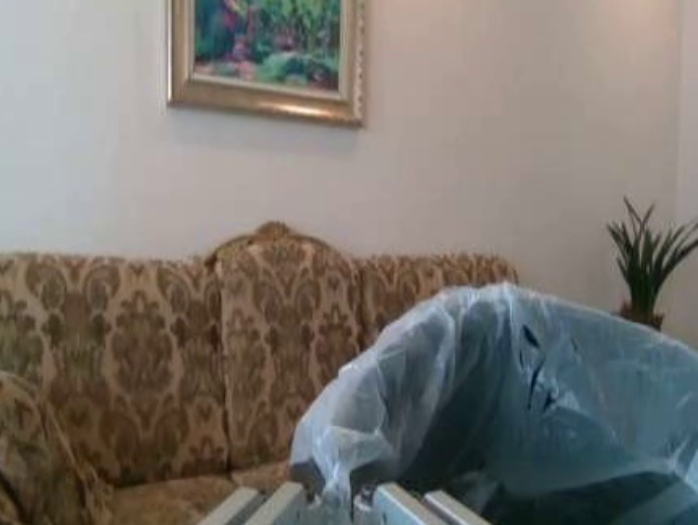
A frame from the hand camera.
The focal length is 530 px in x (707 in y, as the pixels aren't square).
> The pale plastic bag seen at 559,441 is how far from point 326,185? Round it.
Around 2.0 m
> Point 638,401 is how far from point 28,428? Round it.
Around 1.1 m
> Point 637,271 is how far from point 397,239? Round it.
Around 1.3 m
